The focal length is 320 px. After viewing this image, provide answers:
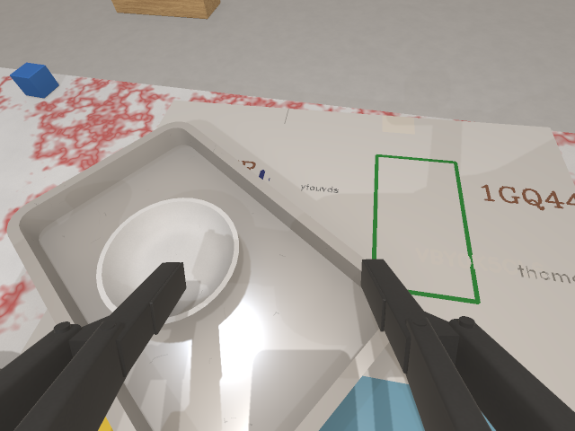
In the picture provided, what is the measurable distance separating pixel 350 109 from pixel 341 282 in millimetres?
171

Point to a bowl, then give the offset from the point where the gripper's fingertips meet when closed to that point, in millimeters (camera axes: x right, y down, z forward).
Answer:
[171, 241], offset (-68, -13, 48)

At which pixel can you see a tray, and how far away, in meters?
(244,332), 0.176 meters

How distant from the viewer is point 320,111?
0.934 feet

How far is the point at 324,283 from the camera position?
190 mm

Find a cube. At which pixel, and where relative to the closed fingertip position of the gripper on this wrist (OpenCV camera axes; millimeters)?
[34,80], offset (-237, -160, 148)

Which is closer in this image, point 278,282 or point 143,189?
point 278,282

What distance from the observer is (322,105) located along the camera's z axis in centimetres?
29.4

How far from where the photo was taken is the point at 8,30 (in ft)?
5.72

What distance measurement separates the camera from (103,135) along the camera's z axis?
0.934ft

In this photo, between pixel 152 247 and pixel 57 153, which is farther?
pixel 57 153

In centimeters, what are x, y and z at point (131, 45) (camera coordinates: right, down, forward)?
(-77.5, -84.7, 158.4)

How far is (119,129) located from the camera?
11.33 inches

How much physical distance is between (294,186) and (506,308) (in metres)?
0.15

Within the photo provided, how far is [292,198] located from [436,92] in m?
1.27

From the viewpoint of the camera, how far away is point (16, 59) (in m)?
1.56

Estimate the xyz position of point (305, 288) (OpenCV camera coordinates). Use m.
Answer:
(0.011, 0.043, 0.188)

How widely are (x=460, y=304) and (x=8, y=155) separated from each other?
0.37m

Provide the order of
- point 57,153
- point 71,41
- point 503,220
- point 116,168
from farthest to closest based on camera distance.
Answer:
point 71,41
point 57,153
point 116,168
point 503,220

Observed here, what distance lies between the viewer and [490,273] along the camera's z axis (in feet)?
0.63
